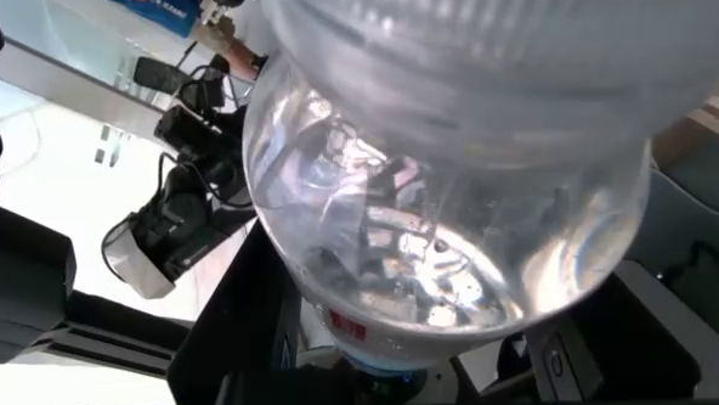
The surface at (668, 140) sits 0.938 m from the camera.
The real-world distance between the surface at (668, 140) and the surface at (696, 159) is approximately 0.137 m.
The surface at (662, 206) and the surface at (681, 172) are 0.102 m apart.
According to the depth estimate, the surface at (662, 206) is 1.012 m from the camera.
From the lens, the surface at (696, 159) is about 0.993 m away.
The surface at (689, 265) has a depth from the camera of 0.931 m.
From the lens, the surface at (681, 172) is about 1.006 m away.
